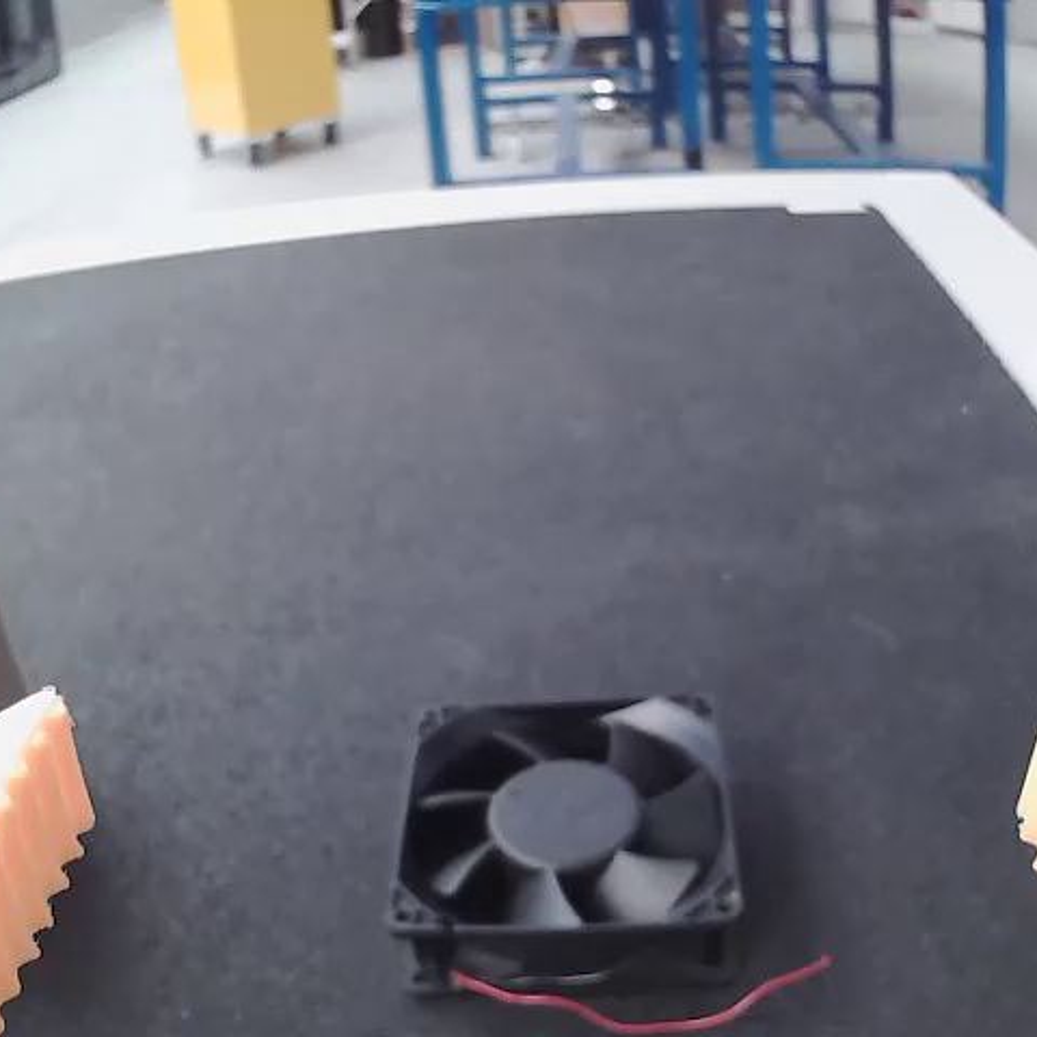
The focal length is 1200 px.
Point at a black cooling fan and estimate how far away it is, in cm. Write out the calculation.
Position in the image: (567, 843)
Edge pixels: (399, 853), (731, 836)
Size in pixels = sqrt((731 - 399)^2 + (853 - 836)^2) = 332 px
Physical size: about 9.2 cm
Depth = focal length * physical size / size in pixels = 1200 * 9.2 / 332 = 33.3 cm
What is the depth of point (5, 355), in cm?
79.4
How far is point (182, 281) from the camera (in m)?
0.881
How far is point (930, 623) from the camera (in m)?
0.434
